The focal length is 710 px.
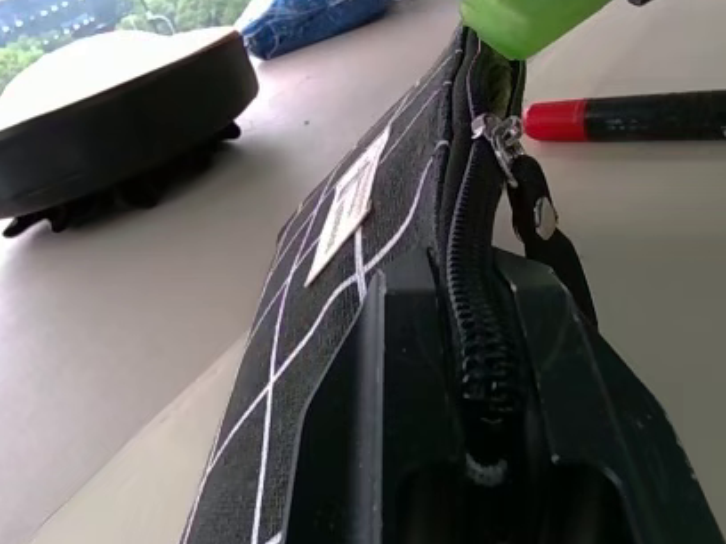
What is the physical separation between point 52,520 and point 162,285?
0.409 ft

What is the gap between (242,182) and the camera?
39.0cm

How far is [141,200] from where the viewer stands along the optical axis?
395 mm

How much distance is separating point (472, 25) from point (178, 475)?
14.4 cm

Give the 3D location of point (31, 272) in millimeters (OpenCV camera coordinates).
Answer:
(-175, 0, 377)

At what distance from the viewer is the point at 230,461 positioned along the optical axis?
0.14 m

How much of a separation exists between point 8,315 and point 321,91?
0.26m

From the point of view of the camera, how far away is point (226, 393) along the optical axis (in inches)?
8.93

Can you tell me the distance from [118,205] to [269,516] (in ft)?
1.13

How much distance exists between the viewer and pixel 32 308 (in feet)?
1.10

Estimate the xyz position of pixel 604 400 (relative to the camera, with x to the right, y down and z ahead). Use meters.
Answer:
(0.022, 0.012, 0.065)

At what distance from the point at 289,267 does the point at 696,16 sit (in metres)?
0.29

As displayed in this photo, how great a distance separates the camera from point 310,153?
39.2cm

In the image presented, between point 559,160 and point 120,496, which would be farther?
point 559,160

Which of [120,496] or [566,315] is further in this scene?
[120,496]

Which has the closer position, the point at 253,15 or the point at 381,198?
the point at 381,198

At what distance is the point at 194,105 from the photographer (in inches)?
15.17

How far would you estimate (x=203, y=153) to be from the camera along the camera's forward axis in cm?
45.3

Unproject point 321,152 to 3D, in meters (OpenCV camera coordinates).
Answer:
(-0.023, -0.066, 0.389)

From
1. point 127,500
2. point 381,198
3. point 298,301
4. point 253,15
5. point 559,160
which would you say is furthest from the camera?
point 253,15

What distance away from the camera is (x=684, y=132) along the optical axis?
0.25 meters

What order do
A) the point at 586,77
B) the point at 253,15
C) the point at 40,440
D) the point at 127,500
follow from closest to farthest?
the point at 127,500 → the point at 40,440 → the point at 586,77 → the point at 253,15
